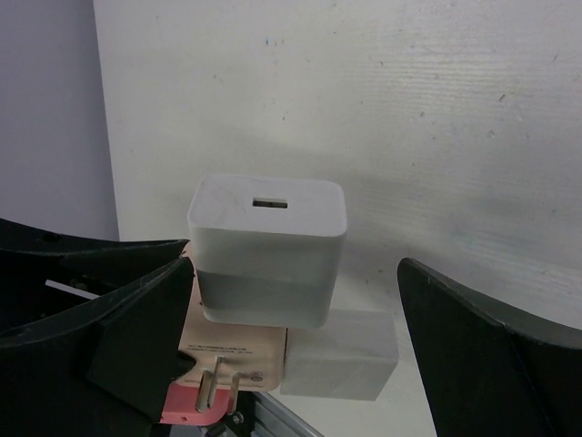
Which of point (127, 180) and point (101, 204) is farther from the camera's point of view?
point (101, 204)

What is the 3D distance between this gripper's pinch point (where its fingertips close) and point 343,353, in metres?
0.05

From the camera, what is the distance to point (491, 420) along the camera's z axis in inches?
3.11

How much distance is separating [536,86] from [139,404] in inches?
8.49

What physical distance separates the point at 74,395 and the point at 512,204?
0.21m

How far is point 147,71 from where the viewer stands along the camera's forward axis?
42.7 centimetres

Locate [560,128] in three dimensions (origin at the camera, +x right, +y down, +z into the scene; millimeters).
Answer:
(128, -46, 172)

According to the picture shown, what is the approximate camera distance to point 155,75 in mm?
417

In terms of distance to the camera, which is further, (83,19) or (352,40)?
(83,19)

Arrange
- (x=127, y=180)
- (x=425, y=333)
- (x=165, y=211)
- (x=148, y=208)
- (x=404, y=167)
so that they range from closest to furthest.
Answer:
(x=425, y=333), (x=404, y=167), (x=165, y=211), (x=148, y=208), (x=127, y=180)

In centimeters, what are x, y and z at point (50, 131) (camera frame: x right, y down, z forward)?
(-36.5, -13.6, 52.0)

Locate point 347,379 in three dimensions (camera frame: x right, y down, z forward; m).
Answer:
(0.024, 0.076, 0.176)

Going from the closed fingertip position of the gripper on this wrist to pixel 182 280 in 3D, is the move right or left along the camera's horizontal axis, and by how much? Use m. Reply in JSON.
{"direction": "left", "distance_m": 0.043}

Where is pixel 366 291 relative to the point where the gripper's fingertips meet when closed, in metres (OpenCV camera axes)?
(0.053, 0.033, 0.123)

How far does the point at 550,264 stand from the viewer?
0.612ft

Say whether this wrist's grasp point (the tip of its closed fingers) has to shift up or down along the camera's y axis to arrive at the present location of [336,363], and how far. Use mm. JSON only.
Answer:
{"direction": "down", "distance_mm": 48}

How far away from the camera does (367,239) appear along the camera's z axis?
0.26 metres

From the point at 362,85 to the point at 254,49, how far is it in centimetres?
11.5

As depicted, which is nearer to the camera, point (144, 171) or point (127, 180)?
point (144, 171)

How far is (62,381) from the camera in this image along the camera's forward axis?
6.8 centimetres

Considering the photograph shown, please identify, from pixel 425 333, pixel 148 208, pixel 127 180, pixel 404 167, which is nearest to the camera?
pixel 425 333

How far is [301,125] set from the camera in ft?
0.93

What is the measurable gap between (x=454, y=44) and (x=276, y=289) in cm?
16.8

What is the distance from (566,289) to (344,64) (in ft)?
0.62

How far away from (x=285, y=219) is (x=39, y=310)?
0.16m

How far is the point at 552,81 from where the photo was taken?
17.1 cm

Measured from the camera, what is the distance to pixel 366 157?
9.77 inches
